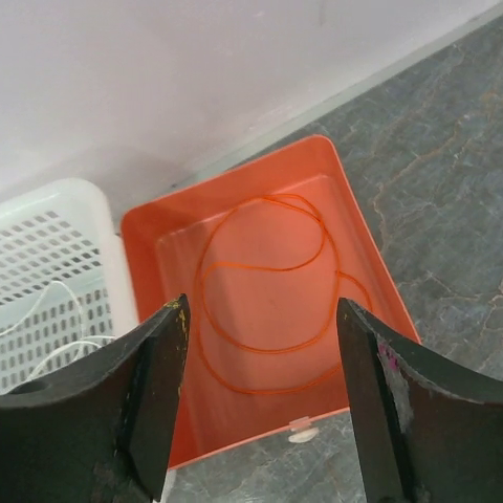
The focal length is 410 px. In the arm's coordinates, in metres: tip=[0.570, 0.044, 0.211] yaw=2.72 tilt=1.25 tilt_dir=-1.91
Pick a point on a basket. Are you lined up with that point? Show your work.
Basket: pixel (13, 264)
Going straight down, the gripper lands at: (324, 364)
Gap right in the picture ≈ -0.252 m
Gap up in the picture ≈ 0.084 m
Picture right, in the arm's axes = (cos(yaw), sin(yaw)) = (cos(2.72), sin(2.72)) = (-0.912, 0.409)
Picture up, in the arm's axes = (-sin(yaw), cos(yaw)) = (-0.409, -0.912)
Move = gap right · picture right + gap up · picture up = -0.252 · (-0.912, 0.409) + 0.084 · (-0.409, -0.912) = (0.195, -0.180) m
Target = tip + move = (0.570, 0.044) + (0.195, -0.180) = (0.765, -0.136) m
Length of the move = √(0.195² + (-0.180)²) = 0.265 m
Lined up (within 0.02 m)? 0.265 ≥ 0.02, so no
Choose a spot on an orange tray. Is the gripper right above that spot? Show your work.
Orange tray: pixel (271, 311)
Going straight down, the gripper lands at: (324, 364)
Gap right in the picture ≈ -0.040 m
Gap up in the picture ≈ 0.043 m
Picture right, in the arm's axes = (cos(yaw), sin(yaw)) = (cos(2.72), sin(2.72)) = (-0.912, 0.409)
Picture up, in the arm's axes = (-sin(yaw), cos(yaw)) = (-0.409, -0.912)
Move = gap right · picture right + gap up · picture up = -0.040 · (-0.912, 0.409) + 0.043 · (-0.409, -0.912) = (0.019, -0.056) m
Target = tip + move = (0.570, 0.044) + (0.019, -0.056) = (0.589, -0.012) m
Length of the move = √(0.019² + (-0.056)²) = 0.059 m
Lined up (within 0.02 m)? 0.059 ≥ 0.02, so no
